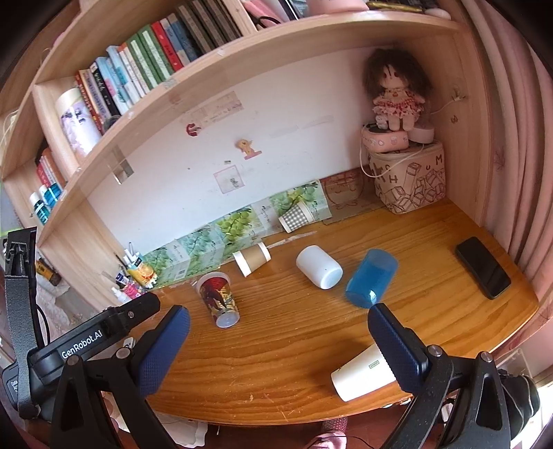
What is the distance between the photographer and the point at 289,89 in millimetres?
425

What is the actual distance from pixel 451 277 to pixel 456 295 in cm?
4.2

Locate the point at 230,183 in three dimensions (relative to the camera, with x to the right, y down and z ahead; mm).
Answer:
(-142, -173, 582)

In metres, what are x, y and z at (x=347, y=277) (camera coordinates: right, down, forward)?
(0.141, 0.070, 0.428)

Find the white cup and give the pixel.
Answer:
(363, 375)

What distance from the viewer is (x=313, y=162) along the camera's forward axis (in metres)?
0.55

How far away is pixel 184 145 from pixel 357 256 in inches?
20.85

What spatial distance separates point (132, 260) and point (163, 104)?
60.8 centimetres

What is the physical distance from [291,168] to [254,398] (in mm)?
550

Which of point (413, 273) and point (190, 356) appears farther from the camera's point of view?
point (190, 356)

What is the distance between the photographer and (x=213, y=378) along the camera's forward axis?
357 millimetres

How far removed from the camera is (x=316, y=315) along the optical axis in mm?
391

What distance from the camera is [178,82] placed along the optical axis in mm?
183

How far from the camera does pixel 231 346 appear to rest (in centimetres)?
40.6

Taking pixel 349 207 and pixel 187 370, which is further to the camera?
pixel 349 207

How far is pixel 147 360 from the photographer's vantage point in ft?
0.21

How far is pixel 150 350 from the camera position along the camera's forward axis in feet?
0.23

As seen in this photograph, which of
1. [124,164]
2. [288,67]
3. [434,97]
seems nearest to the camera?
[434,97]
